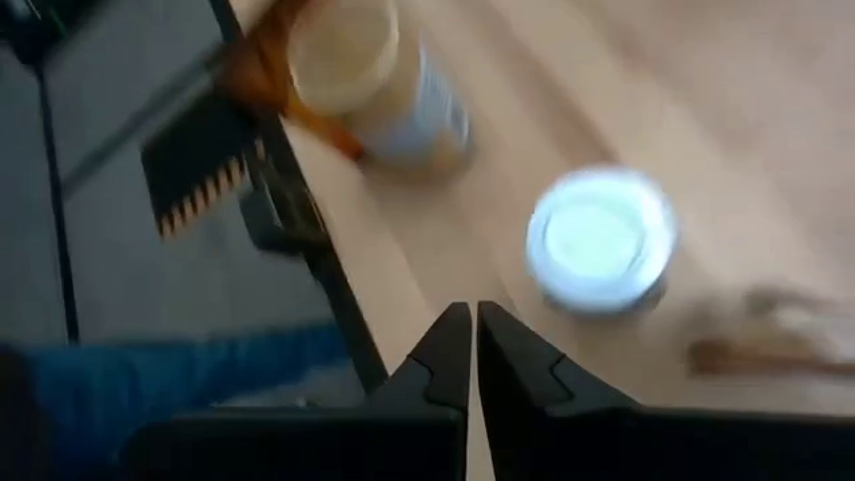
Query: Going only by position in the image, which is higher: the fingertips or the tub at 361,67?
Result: the tub at 361,67
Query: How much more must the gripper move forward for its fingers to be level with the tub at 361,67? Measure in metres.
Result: about 0.109 metres
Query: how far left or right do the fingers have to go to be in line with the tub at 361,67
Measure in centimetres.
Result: left by 4.1 centimetres
